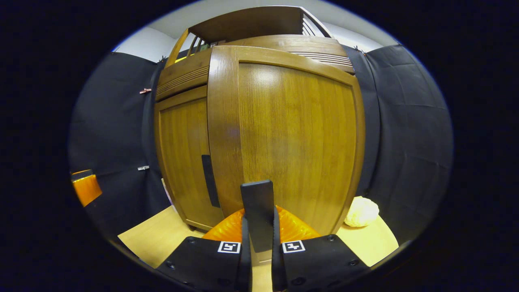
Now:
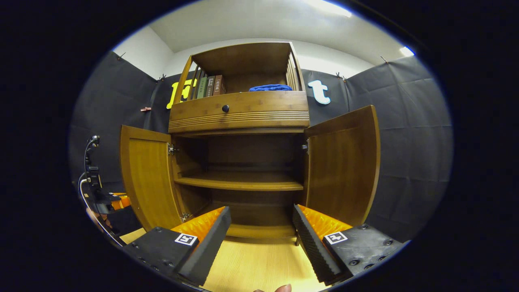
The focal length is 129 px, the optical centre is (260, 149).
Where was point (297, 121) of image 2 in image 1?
[338, 66]
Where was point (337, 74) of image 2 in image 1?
[355, 48]
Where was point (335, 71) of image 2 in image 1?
[352, 45]
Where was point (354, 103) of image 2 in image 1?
[379, 75]
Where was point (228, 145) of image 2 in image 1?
hidden
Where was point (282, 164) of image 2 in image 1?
hidden
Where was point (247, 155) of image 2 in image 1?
hidden
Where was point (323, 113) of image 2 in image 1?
hidden
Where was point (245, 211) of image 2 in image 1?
hidden
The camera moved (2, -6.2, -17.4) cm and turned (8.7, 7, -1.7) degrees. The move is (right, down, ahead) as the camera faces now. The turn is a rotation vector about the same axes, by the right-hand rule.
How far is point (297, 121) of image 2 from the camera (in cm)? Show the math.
Same point in image 1: (338, 66)
Lens distortion: too large to triangulate
Depth: about 41.4 cm
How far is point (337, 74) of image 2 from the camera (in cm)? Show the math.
Same point in image 1: (355, 48)
Lens distortion: too large to triangulate
Depth: about 98.8 cm
